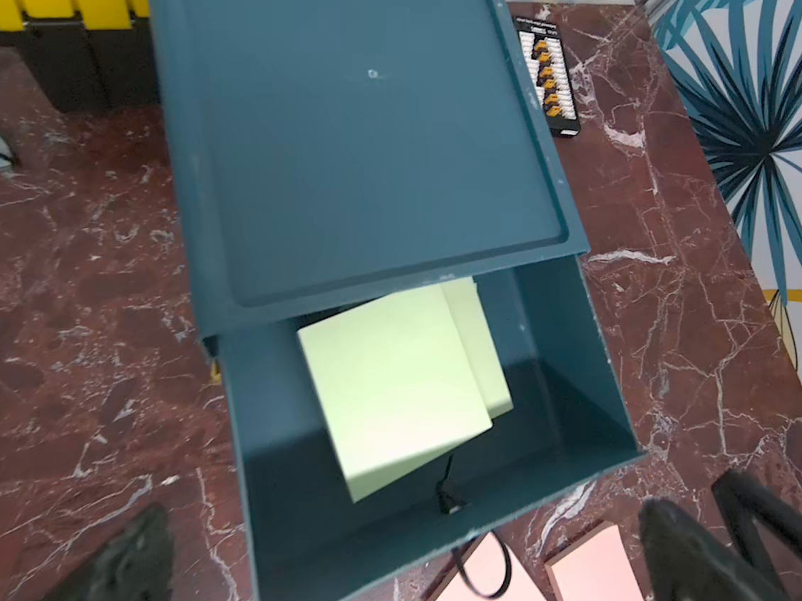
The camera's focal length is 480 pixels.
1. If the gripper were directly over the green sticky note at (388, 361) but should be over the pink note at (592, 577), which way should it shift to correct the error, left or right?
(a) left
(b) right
(b)
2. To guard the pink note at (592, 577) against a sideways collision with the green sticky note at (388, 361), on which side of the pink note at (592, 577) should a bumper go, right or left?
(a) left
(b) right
(a)
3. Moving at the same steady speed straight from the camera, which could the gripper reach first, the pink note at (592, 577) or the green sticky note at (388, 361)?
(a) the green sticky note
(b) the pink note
(a)
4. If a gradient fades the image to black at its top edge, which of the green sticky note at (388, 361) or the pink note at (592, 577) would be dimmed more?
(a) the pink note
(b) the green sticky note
(b)
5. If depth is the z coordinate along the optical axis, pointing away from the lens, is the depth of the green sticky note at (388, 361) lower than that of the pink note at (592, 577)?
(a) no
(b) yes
(b)
